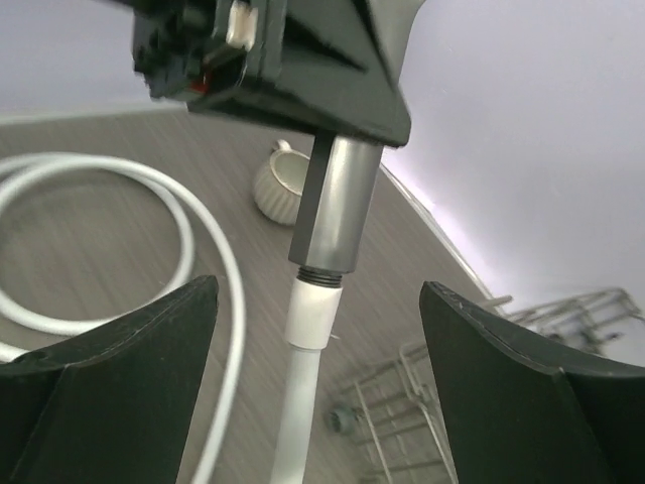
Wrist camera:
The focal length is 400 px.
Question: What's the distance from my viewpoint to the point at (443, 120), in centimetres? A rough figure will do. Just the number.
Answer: 72

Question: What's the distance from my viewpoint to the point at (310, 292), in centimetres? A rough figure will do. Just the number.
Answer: 17

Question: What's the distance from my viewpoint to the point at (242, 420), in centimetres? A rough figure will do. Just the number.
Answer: 41

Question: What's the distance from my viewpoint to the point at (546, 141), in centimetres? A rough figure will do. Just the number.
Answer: 61

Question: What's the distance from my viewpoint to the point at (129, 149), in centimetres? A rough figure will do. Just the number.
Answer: 54

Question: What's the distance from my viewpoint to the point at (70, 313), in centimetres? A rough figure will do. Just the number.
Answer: 39

